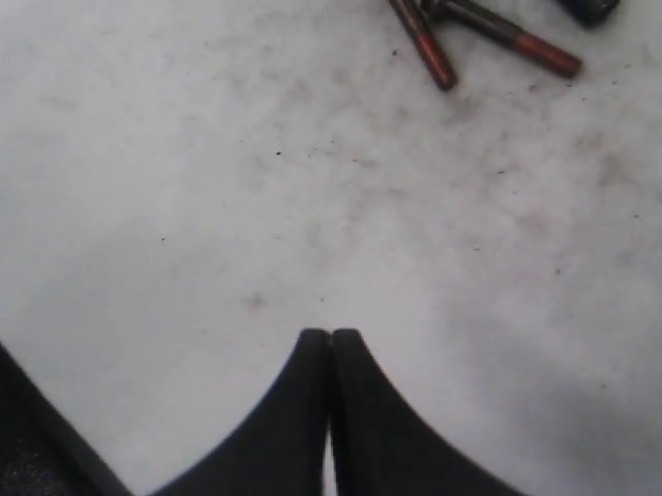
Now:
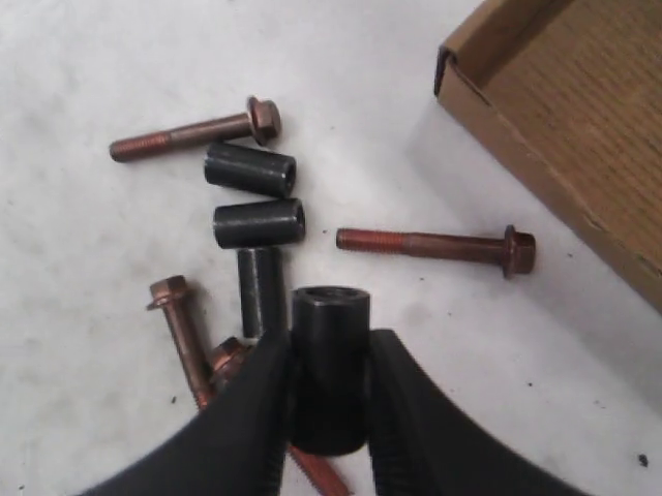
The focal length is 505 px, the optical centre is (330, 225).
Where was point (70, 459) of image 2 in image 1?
[312, 126]
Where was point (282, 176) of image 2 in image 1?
out of view
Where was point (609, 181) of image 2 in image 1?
out of view
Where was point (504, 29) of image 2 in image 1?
out of view
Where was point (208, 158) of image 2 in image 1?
out of view
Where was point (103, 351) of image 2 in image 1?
[324, 36]
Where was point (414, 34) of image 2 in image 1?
out of view
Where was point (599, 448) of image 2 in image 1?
out of view
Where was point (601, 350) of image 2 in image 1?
out of view
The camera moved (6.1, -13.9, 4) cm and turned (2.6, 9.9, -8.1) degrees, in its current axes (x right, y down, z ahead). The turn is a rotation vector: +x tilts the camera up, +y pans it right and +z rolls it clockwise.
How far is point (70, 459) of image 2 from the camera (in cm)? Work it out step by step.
Same point in image 1: (312, 126)
Lens distortion: small
Corrected for the turn = (312, 126) rotated by (-2.6, -9.9, 8.1) degrees = (237, 140)
Shift in y = 140 − 459 = -319 px
Pixels from centre = 140 − 225 = -85 px
Depth = (focal length × move down − pixels from centre × move ahead) / shift = (505 × (-13.9) − (-85) × 4) / (-319) = (-7019.5 − (-340)) / (-319) = -6679.5 / (-319) = 20.9 cm
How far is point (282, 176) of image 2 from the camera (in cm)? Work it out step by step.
Same point in image 1: out of view, so can't triangulate
Depth ≈ 19.7 cm
